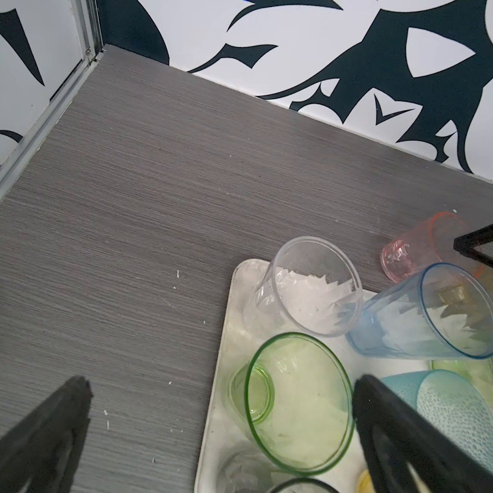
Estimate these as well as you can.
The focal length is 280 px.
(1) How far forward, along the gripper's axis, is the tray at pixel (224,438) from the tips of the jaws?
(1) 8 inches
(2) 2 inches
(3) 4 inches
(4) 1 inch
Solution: (3)
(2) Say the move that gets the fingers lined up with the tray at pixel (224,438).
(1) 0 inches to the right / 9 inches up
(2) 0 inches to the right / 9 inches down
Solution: (2)
